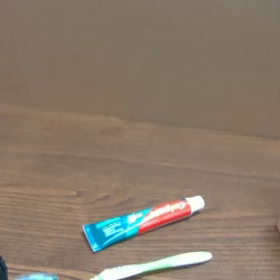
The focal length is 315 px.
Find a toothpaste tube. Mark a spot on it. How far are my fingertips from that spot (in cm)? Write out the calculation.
Where the fingertips would meet: pixel (160, 272), depth ≈ 9.5 cm
Toothpaste tube: pixel (141, 221), depth ≈ 34.3 cm
Forward = object depth - fingertip depth = 34.3 - 9.5 = 24.8 cm
Right of the fingertips ≈ -2.4 cm
Down from the fingertips ≈ 3.2 cm
Distance = √(forward² + right² + down²) = √(24.8² + (-2.4)² + 3.2²) = 25.1 cm
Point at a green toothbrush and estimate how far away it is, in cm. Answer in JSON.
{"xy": [119, 274], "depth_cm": 28.6}
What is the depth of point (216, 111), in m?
0.61
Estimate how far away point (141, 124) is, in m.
0.60
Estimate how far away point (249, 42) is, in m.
0.54
